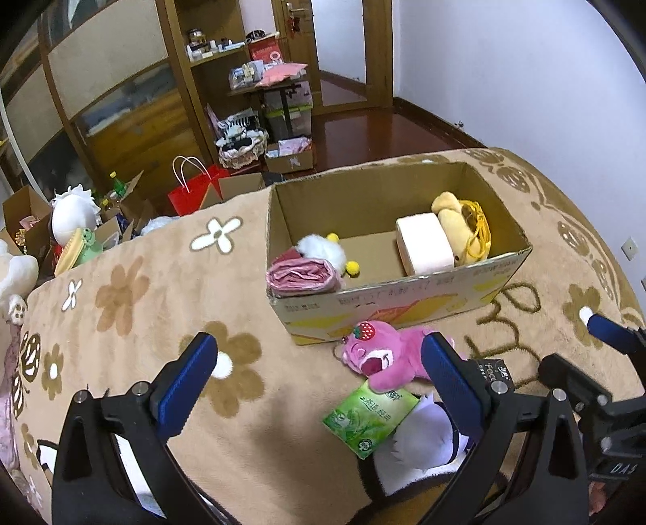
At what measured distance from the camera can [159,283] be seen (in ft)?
1.082

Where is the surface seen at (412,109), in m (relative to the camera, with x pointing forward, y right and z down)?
(1.659, 0.761, -1.268)

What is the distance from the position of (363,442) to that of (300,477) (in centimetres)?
7.8

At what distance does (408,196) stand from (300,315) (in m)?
0.199

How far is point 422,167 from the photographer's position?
25.8 centimetres

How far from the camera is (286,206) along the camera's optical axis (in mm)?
282

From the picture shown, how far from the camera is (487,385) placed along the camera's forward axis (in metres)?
0.064

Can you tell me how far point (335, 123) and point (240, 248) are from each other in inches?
65.62

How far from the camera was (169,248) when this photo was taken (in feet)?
1.229

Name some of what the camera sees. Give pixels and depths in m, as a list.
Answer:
- yellow plush [456,226]: 0.248 m
- basket [242,150]: 1.065 m
- pink roll [301,277]: 0.153 m
- cardboard box [404,291]: 0.181 m
- red paper bag [194,194]: 0.751 m
- white fluffy toy [321,248]: 0.272 m

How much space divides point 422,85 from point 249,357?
206.8 centimetres

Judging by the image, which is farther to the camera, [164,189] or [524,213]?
[164,189]

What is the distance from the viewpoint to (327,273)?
0.504 feet

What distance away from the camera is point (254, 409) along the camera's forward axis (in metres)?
0.221

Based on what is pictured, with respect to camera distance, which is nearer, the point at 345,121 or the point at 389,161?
the point at 389,161

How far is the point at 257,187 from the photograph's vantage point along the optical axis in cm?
78.9

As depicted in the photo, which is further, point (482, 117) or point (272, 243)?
point (482, 117)

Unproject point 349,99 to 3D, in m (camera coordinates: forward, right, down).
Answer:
(1.734, 0.244, -1.355)
